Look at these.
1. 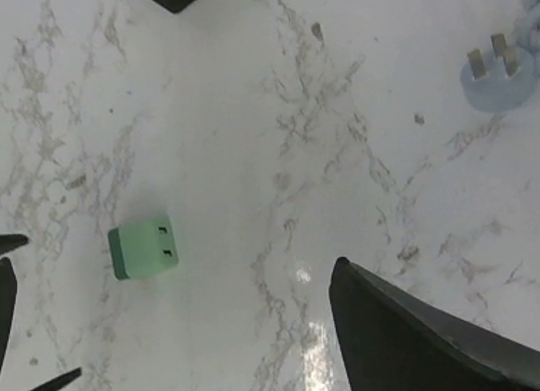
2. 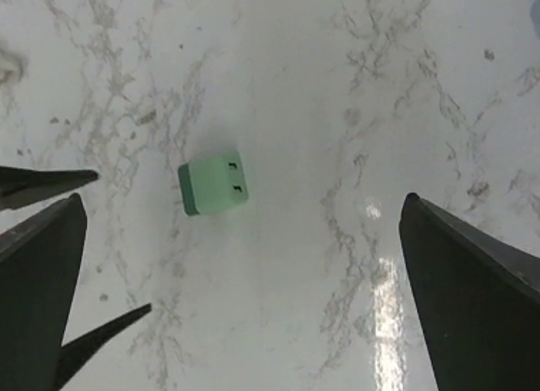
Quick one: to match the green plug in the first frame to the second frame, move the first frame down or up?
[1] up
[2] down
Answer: 1
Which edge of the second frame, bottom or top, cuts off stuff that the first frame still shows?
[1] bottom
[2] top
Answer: 2
